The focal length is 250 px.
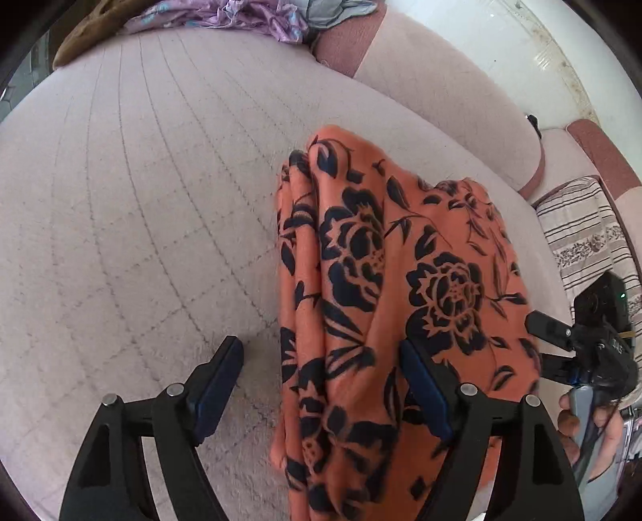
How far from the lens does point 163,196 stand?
122 millimetres

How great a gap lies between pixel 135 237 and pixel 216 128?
0.122m

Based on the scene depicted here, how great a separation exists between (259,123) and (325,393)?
21.8cm

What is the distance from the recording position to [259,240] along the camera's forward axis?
13.5 cm

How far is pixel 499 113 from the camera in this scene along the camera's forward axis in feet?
1.408

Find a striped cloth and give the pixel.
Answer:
[581, 232]

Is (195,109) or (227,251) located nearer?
(227,251)

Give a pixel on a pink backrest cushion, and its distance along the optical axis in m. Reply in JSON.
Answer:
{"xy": [441, 88], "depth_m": 0.404}

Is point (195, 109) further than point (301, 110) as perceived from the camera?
No

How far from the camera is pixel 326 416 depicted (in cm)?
8.2

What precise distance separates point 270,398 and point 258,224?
95 millimetres

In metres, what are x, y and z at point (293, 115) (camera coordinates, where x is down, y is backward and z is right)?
(-0.165, -0.219, -0.029)

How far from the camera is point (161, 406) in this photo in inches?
2.24

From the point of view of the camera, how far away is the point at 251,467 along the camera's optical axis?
8.0 cm

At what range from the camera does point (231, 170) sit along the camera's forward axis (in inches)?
5.97

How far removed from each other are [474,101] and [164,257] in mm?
705

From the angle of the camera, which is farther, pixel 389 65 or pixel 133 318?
pixel 389 65

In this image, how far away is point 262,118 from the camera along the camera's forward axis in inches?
7.76

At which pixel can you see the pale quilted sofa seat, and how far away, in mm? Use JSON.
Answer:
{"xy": [140, 200], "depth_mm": 115}

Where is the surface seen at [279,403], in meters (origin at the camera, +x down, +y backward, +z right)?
(0.058, -0.099, -0.018)
